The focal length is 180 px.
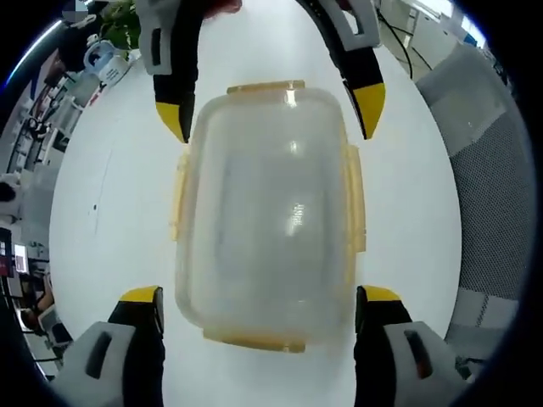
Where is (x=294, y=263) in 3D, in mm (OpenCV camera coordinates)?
(25, 53, 155)

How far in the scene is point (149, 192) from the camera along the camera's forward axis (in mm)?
205

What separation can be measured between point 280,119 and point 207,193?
11.8cm

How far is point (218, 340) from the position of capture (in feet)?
0.483

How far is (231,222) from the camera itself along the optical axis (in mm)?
175

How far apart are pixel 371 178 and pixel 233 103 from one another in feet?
0.628

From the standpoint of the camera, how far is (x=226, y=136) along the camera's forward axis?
19.9 cm

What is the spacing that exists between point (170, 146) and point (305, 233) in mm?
207

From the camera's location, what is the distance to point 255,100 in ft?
0.665

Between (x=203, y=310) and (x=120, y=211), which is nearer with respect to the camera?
(x=203, y=310)

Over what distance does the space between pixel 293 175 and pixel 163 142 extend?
0.195m

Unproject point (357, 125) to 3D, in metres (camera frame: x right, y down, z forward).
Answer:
(0.104, -0.091, 0.173)

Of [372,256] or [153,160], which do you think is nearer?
[372,256]

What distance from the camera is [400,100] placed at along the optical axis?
0.170 m

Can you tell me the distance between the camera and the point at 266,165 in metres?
0.181

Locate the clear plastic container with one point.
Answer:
(270, 216)

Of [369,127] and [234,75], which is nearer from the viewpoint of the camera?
[369,127]

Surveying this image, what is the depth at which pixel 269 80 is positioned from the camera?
0.686ft
